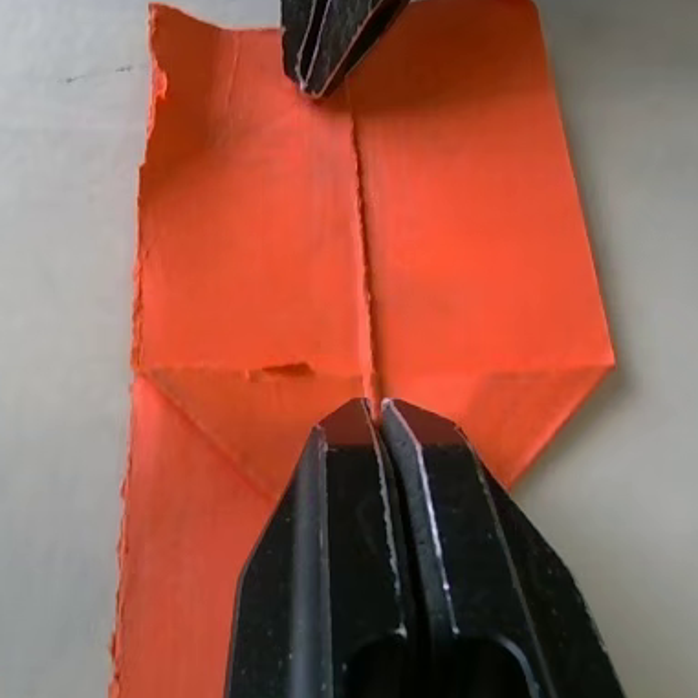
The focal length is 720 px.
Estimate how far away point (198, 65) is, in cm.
13.4
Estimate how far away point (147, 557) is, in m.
0.096
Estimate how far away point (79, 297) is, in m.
0.115
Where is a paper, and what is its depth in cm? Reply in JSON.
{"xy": [380, 240], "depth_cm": 11.9}
